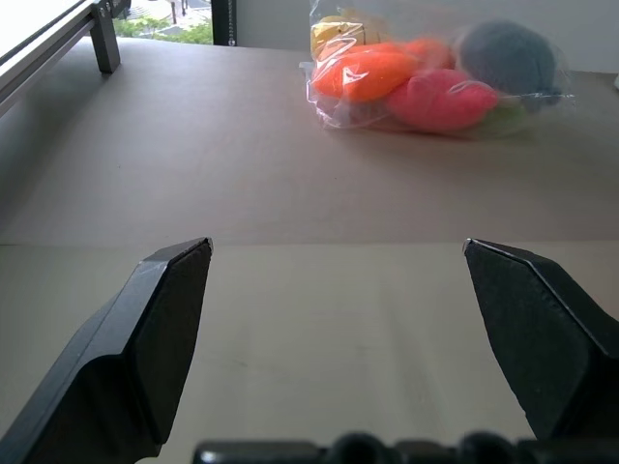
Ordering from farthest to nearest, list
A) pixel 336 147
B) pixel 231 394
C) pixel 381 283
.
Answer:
pixel 336 147, pixel 381 283, pixel 231 394

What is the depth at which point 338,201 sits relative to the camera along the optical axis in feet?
0.84

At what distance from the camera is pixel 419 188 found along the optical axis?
0.924ft

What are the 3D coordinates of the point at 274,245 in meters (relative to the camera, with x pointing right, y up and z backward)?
(-0.020, -0.007, -0.218)

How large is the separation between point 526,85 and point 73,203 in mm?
359

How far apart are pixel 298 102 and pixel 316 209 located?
0.515 ft

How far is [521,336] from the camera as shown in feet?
0.25

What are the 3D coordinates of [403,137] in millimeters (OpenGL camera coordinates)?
(83, 84, -337)

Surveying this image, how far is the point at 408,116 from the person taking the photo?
1.103 ft

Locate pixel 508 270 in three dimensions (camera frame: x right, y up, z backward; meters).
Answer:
(0.044, -0.008, -0.084)

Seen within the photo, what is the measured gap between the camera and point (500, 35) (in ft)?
1.06

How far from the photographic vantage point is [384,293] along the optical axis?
7.94 inches

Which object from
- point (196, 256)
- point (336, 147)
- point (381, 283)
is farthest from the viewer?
point (336, 147)

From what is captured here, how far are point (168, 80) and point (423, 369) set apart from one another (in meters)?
0.34

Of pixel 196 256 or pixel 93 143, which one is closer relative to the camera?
pixel 196 256

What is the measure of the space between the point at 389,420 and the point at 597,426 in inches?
4.03

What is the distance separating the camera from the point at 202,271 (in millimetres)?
97

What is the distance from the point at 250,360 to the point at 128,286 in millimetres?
102

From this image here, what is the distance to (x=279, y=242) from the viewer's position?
0.721 ft

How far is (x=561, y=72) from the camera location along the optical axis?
341 mm

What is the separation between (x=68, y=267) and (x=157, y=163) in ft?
0.33

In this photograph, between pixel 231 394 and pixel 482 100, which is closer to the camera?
pixel 231 394

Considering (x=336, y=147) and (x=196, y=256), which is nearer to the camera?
(x=196, y=256)
